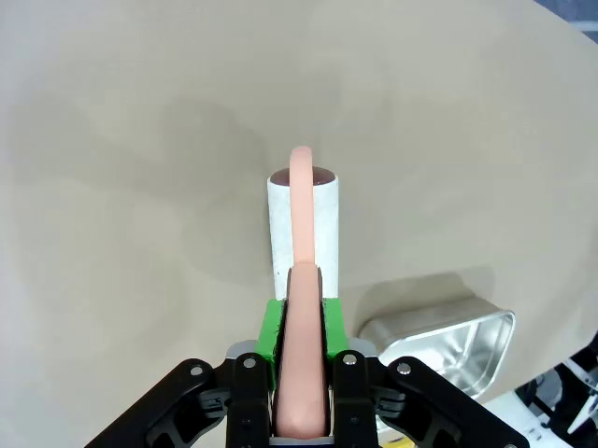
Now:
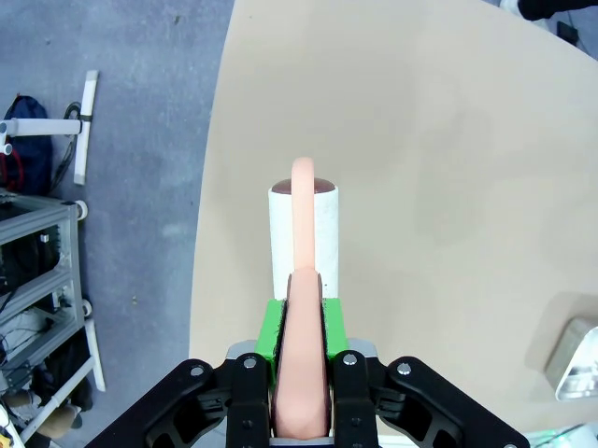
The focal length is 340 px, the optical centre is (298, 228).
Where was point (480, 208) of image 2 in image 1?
[109, 216]
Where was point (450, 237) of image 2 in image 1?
[85, 266]
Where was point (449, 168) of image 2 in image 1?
[47, 176]
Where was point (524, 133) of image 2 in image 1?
[152, 78]
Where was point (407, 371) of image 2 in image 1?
on the gripper
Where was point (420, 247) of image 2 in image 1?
[55, 288]
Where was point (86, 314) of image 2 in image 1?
out of view
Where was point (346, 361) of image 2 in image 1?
on the gripper
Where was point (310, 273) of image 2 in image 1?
moved
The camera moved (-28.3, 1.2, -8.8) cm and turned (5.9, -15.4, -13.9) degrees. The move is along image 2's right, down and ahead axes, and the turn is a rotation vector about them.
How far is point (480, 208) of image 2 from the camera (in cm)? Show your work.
Match in image 1: (109, 216)
Lens distortion: too large to triangulate
Depth by eye ≈ 35.0 cm
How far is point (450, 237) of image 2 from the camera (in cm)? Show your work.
Match in image 1: (85, 266)
Lens distortion: too large to triangulate
Depth by eye ≈ 35.9 cm
